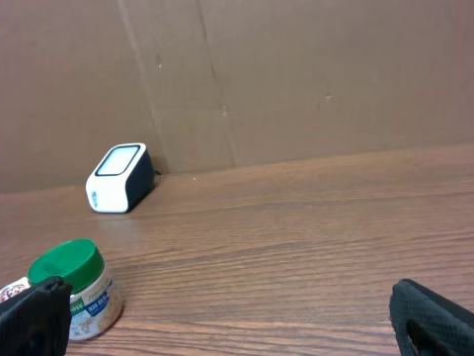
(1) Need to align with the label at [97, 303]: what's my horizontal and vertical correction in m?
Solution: Move the gripper 0.142 metres left and 0.177 metres down.
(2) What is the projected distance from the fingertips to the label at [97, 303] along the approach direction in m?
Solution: 0.165 metres.
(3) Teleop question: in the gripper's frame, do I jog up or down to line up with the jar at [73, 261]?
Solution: In the gripper's own frame, the vertical direction toward the jar at [73, 261] is down.
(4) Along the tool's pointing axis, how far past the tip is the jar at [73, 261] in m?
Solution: About 0.177 metres.
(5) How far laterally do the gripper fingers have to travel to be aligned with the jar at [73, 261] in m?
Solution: Roughly 0.163 metres left.
